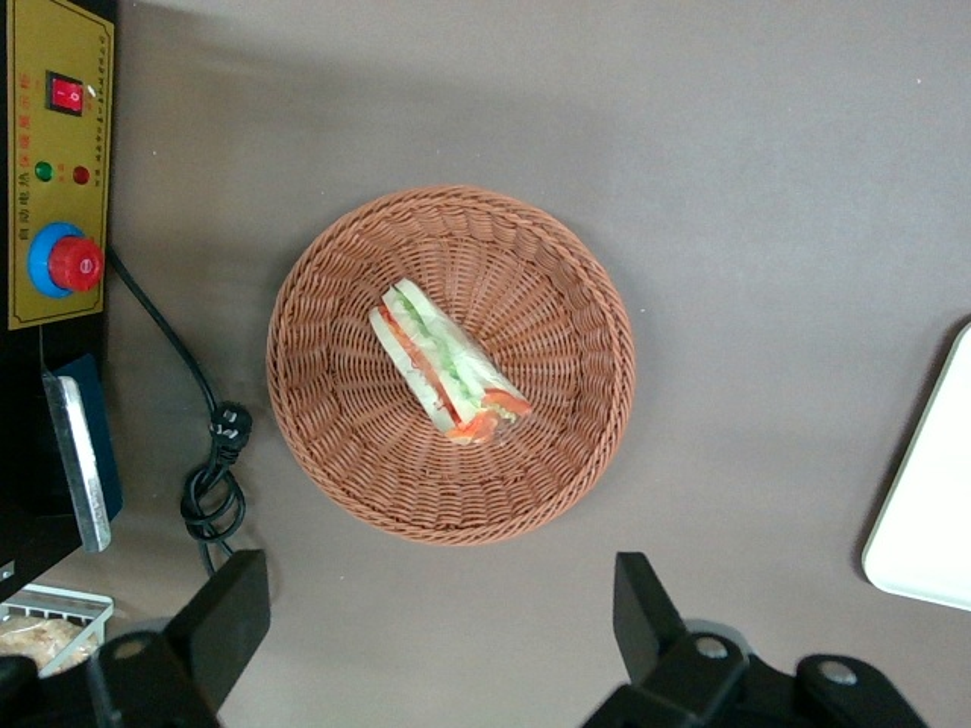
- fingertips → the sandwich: 25.9 cm
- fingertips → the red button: 44.3 cm
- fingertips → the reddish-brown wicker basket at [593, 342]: 33.5 cm
